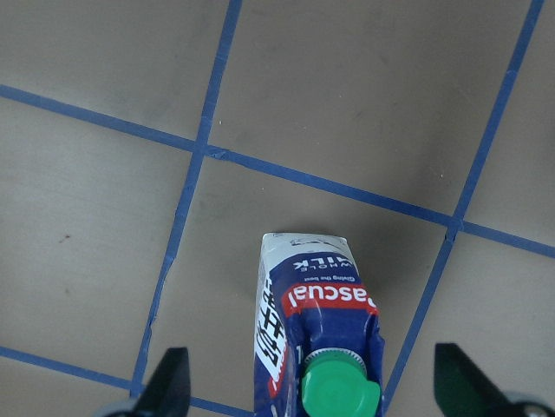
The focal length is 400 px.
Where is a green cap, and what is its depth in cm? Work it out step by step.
Pixel: (338, 390)
Endpoints: (302, 383), (375, 383)
Size in pixels = 375 - 302 = 73 px
Physical size ≈ 3.3 cm
Distance = focal length × physical size / size in pixels = 400 × 3.3 / 73 = 18.1 cm
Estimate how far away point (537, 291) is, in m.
0.37
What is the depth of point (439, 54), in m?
0.33
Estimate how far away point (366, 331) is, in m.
0.19
